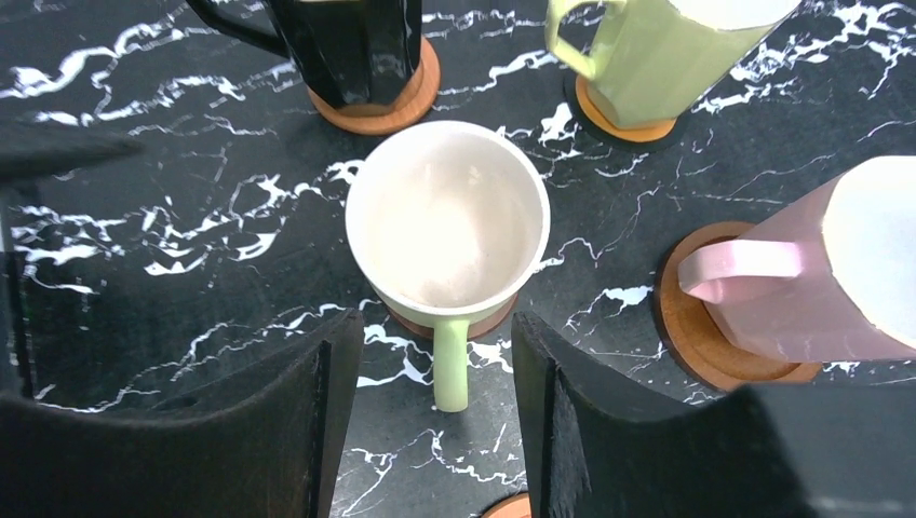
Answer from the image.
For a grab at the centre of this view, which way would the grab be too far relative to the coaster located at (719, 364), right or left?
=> left
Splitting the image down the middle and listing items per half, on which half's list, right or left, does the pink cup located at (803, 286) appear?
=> right
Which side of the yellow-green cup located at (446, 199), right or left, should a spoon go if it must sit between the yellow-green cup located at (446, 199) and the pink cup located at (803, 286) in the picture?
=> right
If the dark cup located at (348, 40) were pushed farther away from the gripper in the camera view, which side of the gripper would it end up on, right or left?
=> left
